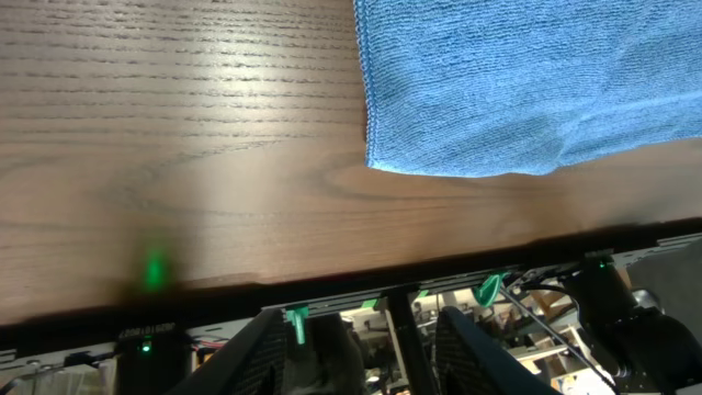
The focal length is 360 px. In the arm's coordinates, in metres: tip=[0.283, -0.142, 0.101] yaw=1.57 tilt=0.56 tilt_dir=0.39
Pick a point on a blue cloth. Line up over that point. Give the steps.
Blue cloth: at (528, 87)
Going straight down, the gripper lands at: (293, 68)
Gap right in the picture: about 0.125 m
Gap up in the picture: about -0.027 m
Picture right, in the arm's axes = (cos(yaw), sin(yaw)) = (cos(1.57), sin(1.57)) = (0.001, 1.000)
Picture up, in the arm's axes = (-sin(yaw), cos(yaw)) = (-1.000, 0.001)
Move = gap right * picture right + gap up * picture up = 0.125 * (0.001, 1.000) + (-0.027) * (-1.000, 0.001) = (0.027, 0.125) m
New position = tip + move = (0.283, -0.142) + (0.027, 0.125) = (0.310, -0.017) m
Distance to move = sqrt(0.027^2 + 0.125^2) = 0.128 m
Lined up before moving (within 0.02 m)? 0.128 >= 0.02, so no
